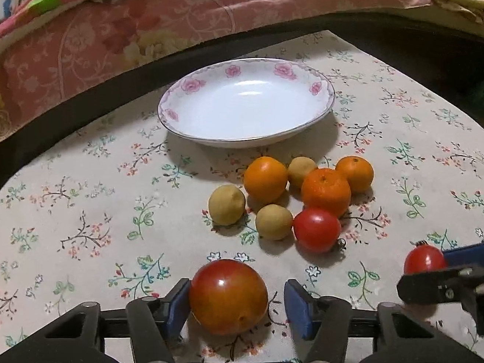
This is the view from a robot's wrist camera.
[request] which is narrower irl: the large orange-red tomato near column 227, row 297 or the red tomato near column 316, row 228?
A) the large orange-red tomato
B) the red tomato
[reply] B
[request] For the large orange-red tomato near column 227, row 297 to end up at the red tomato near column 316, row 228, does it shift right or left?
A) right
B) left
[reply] A
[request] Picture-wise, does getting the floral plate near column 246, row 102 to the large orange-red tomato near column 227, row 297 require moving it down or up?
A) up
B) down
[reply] B
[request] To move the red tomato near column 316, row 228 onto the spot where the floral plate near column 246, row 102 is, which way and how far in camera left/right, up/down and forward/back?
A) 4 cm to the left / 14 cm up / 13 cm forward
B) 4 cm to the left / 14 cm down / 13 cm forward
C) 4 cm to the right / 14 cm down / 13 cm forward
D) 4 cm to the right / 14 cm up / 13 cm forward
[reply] A
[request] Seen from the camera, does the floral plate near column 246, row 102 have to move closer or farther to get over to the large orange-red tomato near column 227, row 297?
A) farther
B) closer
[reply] B
